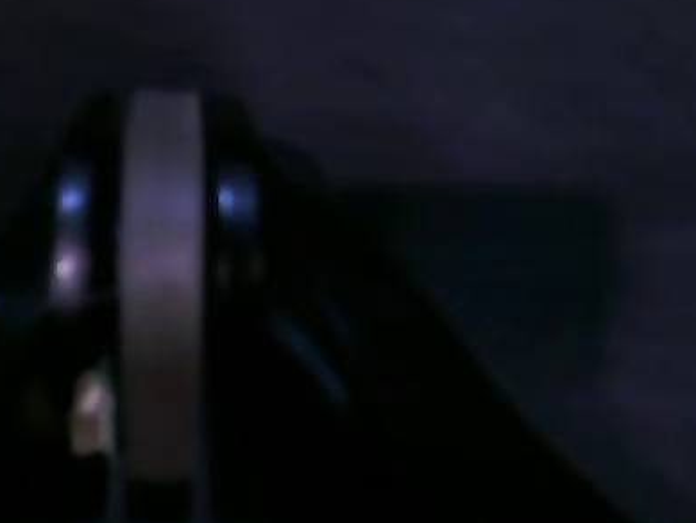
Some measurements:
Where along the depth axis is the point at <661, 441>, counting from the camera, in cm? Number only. 15.6
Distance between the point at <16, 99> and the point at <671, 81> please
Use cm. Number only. 9.4
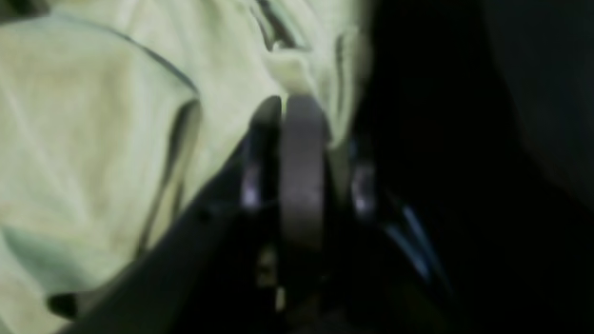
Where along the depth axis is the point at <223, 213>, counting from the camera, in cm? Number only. 8.5
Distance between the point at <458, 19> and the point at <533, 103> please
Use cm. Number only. 2.7
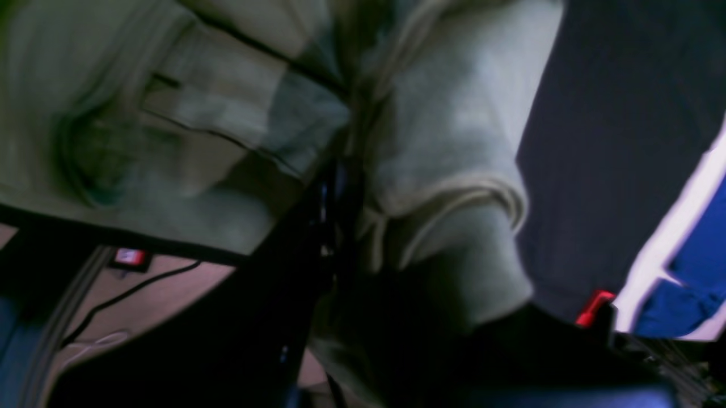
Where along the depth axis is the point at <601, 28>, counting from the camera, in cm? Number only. 23.2
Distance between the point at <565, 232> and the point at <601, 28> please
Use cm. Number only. 19.1
